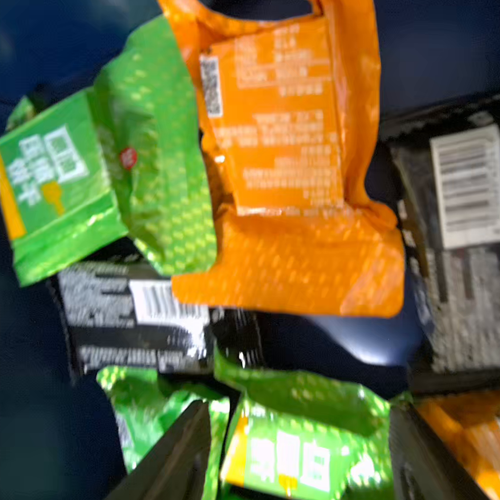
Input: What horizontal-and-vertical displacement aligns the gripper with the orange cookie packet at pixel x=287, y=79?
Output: Aligning the claw with the orange cookie packet at pixel x=287, y=79 in the gripper's own frame takes 0.002 meters to the left and 0.089 meters up.
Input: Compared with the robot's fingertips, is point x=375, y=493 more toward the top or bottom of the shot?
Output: Point x=375, y=493 is closer to the bottom edge than the robot's fingertips.
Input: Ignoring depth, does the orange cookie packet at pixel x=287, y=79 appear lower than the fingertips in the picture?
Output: No.
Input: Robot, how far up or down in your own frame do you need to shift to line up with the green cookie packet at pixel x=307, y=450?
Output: In the eye-in-hand camera, the up/down gap between the gripper's aim and the green cookie packet at pixel x=307, y=450 is 0.012 meters down.
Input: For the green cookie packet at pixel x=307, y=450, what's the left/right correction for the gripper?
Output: The lateral shift required before the jaws line up with the green cookie packet at pixel x=307, y=450 is 0.005 meters to the right.
